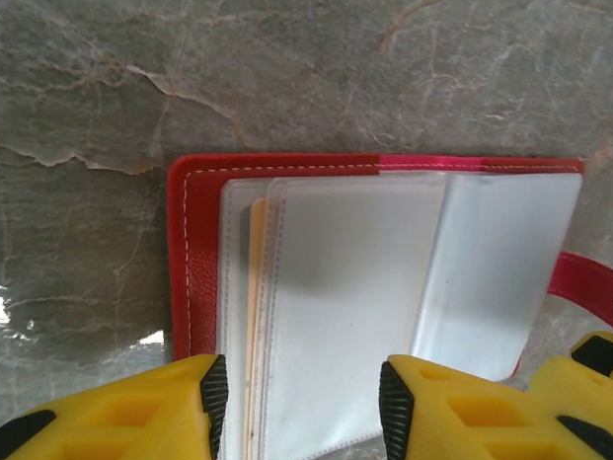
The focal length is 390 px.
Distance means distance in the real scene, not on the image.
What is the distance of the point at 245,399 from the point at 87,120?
82mm

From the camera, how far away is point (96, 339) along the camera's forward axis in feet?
0.308

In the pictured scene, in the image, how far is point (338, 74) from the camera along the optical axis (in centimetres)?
9.9

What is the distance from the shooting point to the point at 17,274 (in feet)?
0.266

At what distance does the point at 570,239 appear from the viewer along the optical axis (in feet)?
0.593

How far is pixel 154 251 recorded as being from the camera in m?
0.094

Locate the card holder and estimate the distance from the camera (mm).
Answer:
(196, 259), 91 mm

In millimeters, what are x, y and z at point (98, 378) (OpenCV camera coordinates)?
(-53, 38, 97)

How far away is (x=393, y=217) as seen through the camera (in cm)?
11.4

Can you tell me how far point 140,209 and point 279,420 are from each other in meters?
0.076

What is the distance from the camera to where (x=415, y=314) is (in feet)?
0.436

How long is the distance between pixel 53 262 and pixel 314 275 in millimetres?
63

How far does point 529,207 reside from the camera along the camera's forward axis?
0.464 ft

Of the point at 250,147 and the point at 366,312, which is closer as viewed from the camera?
the point at 250,147

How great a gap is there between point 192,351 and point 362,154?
70 millimetres

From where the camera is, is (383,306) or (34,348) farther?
(383,306)

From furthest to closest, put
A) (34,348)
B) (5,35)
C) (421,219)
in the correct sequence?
(421,219) → (34,348) → (5,35)

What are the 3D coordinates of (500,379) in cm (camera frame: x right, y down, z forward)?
(8.7, 6.7, 17.5)

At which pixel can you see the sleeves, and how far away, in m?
(303,411), 0.123 m
